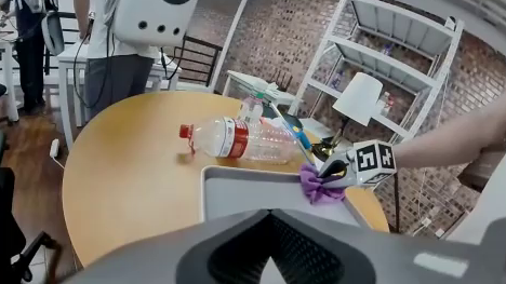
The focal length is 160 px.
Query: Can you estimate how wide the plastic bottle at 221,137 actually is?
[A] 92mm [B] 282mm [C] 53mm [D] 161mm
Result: A
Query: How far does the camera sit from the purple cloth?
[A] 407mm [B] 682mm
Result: A
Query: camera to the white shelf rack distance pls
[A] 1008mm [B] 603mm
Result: A
